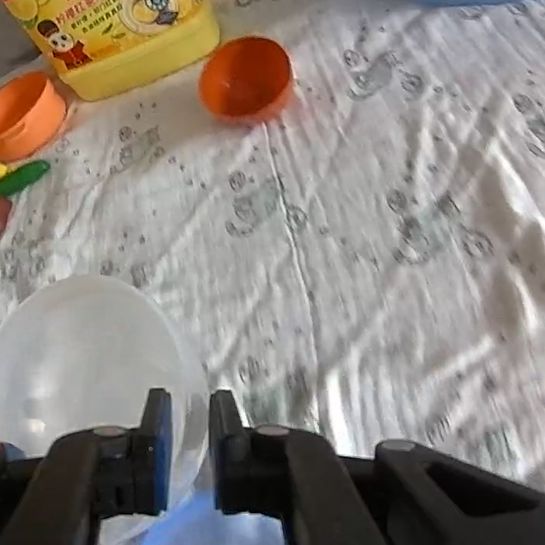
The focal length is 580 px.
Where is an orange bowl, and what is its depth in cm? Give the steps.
Pixel: (247, 75)
Endpoints: (199, 80), (291, 80)
Size in pixels = 291 - 199 = 92 px
True size ≈ 6.4 cm
Distance = focal length × true size / size in pixels = 580 × 6.4 / 92 = 40.3 cm
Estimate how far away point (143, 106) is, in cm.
46.8
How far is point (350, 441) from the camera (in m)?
0.250
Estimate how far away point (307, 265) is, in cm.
31.6
